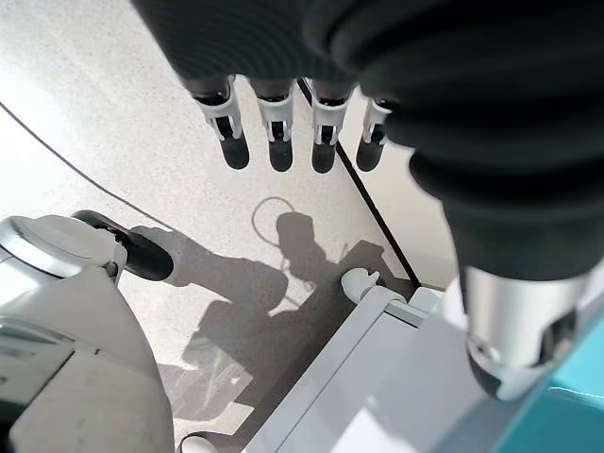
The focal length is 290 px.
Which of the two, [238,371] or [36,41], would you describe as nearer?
[36,41]

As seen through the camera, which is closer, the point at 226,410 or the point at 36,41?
the point at 36,41

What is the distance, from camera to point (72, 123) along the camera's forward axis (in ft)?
1.78

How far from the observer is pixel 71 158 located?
549mm

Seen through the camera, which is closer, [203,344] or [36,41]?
[36,41]

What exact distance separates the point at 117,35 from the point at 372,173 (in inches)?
23.66

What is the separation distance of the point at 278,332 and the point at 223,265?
0.24 meters

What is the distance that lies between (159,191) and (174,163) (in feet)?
0.21

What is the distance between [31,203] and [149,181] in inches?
7.86

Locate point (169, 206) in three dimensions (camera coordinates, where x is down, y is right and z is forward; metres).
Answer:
(-0.093, -0.277, 0.628)

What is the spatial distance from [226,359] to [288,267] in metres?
0.28

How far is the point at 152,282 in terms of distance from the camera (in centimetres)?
64.3

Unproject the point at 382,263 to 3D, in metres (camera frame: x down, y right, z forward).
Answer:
(0.043, 0.258, 0.879)

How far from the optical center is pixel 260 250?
2.386ft

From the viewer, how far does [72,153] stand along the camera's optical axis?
0.55 meters

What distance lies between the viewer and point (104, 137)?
56.5cm

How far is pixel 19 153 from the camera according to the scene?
1.701 feet

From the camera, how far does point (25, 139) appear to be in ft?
1.71

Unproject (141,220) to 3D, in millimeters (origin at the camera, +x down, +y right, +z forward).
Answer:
(-61, -327, 608)

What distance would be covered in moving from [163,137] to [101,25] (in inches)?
8.39

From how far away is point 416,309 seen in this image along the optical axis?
2.121 ft
